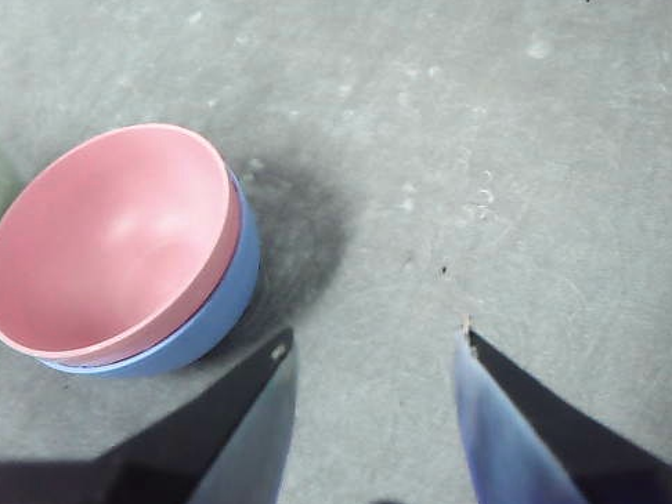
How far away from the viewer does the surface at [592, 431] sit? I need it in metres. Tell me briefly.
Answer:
From the lens, the surface at [592, 431] is about 0.087 metres away.
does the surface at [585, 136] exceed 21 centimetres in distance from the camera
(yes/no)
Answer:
Yes
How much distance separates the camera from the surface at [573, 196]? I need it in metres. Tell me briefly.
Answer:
The distance from the camera to the surface at [573, 196] is 0.371 metres.
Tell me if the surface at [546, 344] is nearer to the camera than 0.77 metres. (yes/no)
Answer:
Yes
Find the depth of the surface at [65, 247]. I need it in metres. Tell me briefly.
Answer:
Relative to the camera, the surface at [65, 247] sits at a depth of 0.398 metres.
